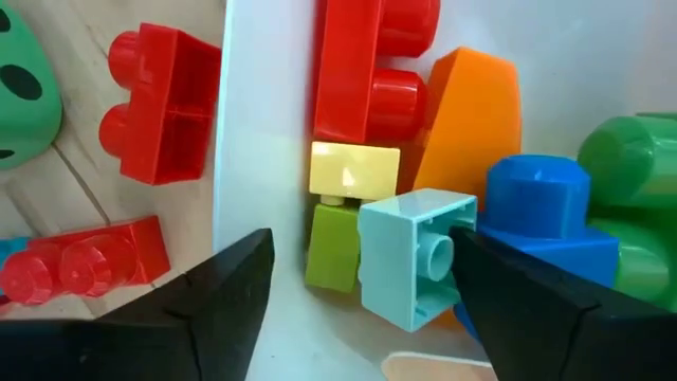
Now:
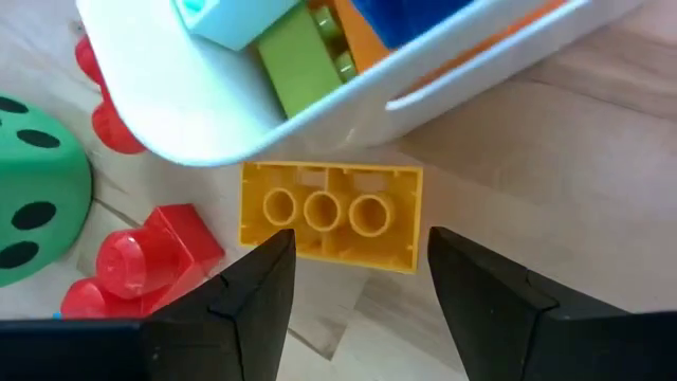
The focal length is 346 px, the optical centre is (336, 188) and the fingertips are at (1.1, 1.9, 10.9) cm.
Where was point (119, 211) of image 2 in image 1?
[79, 174]
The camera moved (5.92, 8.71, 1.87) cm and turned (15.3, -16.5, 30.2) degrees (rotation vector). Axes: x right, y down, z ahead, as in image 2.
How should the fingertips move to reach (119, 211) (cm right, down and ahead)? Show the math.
In image 1: (79, 174)
Lens distortion: small
With the camera's turn undone = (79, 174) rotated by (-15.3, 16.5, -30.2) degrees = (242, 358)
Shift in y = 358 − 211 = 147 px
Pixels from centre = 358 − 188 = 170 px
Depth = (focal length × move down − pixels from centre × move ahead) ÷ shift = (346 × 8.71 − 170 × 1.87) ÷ 147 = (3013.66 − 317.9) ÷ 147 = 2695.76 ÷ 147 = 18.3 cm
Right of the camera = (x − centre x) × depth ÷ focal length = (119 − 336) × 18.3 ÷ 346 = -11.5 cm
Down from the camera = (y − centre y) × depth ÷ focal length = (211 − 188) × 18.3 ÷ 346 = 1.2 cm
Offset = (right, down, depth) − fingertips = (-11.5, 1.2, 18.3) − (1.1, 1.9, 10.9) = (-12.6, -0.7, 7.4) cm
Would closing now pinch that exact spot? no
